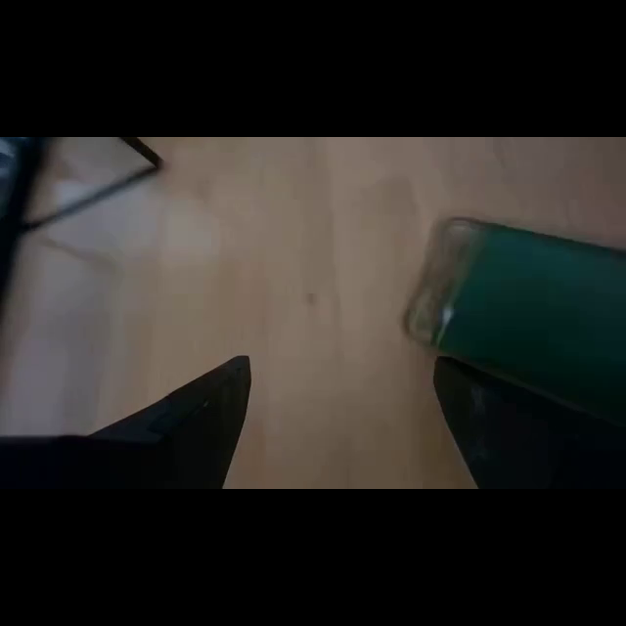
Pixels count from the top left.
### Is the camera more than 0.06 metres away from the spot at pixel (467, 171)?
Yes

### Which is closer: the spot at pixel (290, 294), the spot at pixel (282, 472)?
The spot at pixel (282, 472)

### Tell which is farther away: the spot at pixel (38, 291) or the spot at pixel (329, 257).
The spot at pixel (38, 291)

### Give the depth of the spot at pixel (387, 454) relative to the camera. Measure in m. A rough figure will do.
About 0.13 metres

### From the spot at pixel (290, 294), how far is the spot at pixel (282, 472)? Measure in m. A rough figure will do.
About 0.09 metres

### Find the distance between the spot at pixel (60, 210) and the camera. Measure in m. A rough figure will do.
About 0.31 metres

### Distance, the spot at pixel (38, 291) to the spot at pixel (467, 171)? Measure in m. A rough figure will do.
About 0.35 metres

